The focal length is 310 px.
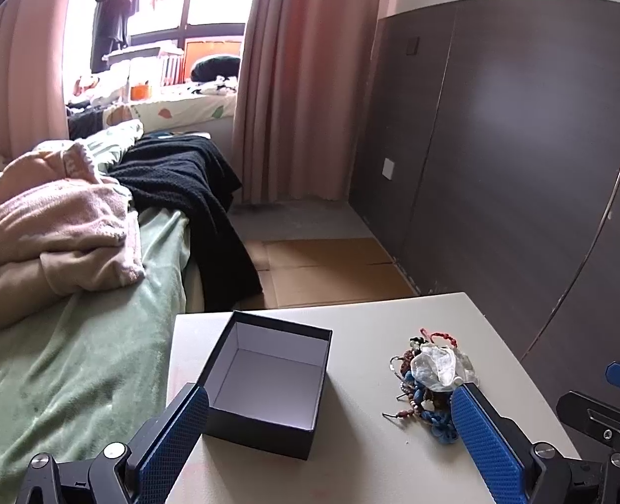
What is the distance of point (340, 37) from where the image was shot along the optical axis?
49.89 inches

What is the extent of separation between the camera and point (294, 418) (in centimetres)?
25.5

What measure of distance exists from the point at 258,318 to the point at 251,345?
4.2cm

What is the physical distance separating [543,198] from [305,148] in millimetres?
1220

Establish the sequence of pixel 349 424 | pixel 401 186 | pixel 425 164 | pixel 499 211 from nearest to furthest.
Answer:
1. pixel 349 424
2. pixel 499 211
3. pixel 425 164
4. pixel 401 186

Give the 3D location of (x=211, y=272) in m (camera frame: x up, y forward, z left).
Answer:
(-0.053, 0.821, 0.272)

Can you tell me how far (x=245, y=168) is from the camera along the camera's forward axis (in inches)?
60.32

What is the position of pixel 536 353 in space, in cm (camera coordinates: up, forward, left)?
(-23.6, 59.1, -57.4)

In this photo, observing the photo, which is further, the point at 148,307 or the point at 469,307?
the point at 469,307

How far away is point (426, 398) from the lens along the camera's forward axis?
0.261 metres

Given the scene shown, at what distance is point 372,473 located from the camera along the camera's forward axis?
0.212m

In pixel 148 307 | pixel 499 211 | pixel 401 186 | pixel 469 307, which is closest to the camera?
pixel 148 307

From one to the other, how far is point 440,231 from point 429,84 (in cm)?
58.7

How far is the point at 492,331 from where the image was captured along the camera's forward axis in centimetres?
37.5

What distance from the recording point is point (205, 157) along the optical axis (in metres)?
1.038

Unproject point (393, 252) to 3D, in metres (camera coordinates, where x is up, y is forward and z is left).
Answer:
(0.002, 1.349, -0.375)

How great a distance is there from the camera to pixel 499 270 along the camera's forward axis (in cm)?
74.2

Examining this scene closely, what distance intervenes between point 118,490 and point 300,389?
0.850ft

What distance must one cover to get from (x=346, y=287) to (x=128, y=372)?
94.8cm

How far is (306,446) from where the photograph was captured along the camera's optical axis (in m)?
0.206

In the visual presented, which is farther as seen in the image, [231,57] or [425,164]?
[231,57]

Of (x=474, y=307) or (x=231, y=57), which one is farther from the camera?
(x=231, y=57)

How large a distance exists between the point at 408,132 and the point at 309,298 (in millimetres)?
801
